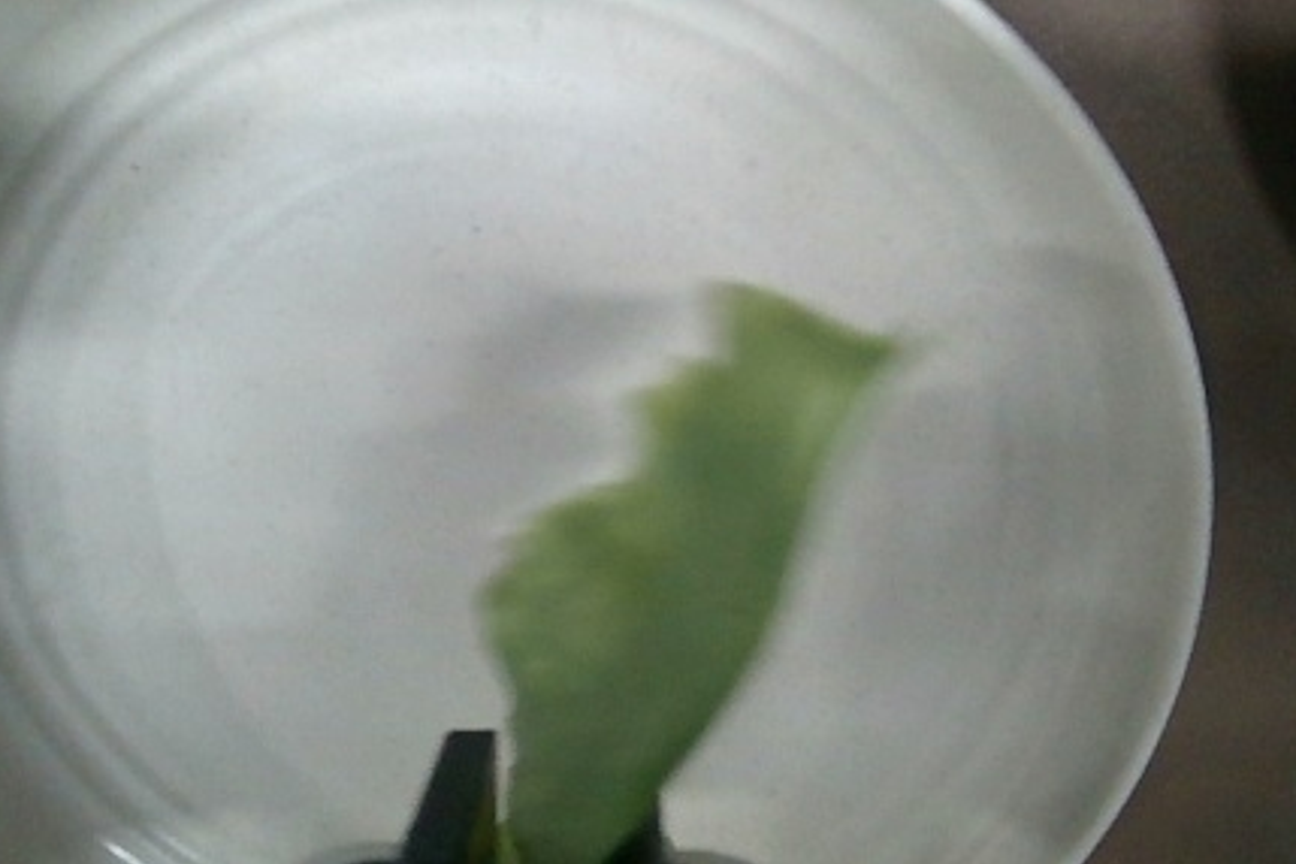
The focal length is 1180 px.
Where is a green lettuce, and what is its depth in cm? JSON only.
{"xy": [629, 602], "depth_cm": 16.7}
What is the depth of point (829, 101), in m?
0.15
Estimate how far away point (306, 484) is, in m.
0.18
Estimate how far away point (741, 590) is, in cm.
17.0
